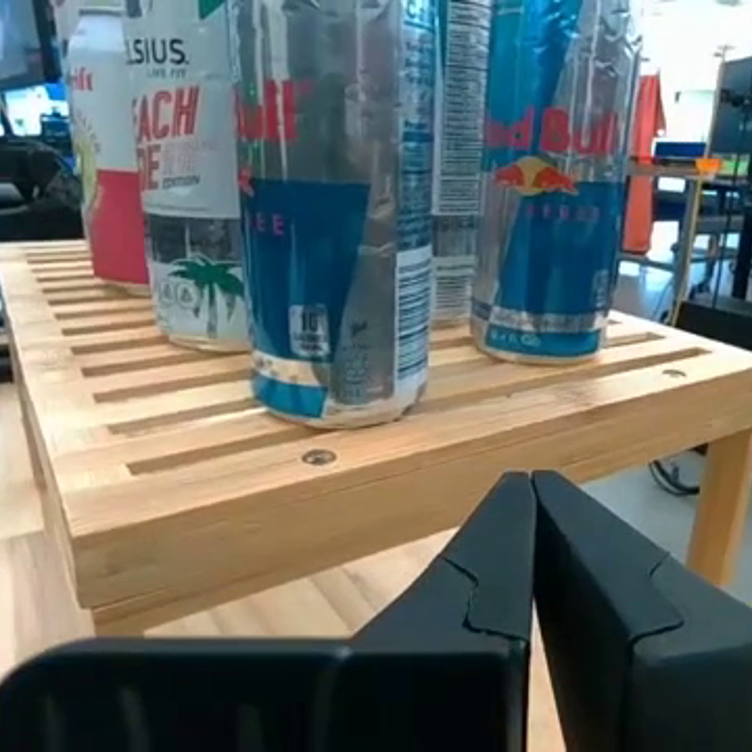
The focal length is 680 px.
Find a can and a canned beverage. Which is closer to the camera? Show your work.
Can: pixel (337, 61), depth ≈ 15.7 cm
Canned beverage: pixel (178, 61), depth ≈ 21.3 cm
Comparison: 15.7 < 21.3
Closer to the camera: can
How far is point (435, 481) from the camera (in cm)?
18.4
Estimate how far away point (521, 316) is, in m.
0.249
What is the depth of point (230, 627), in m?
0.353
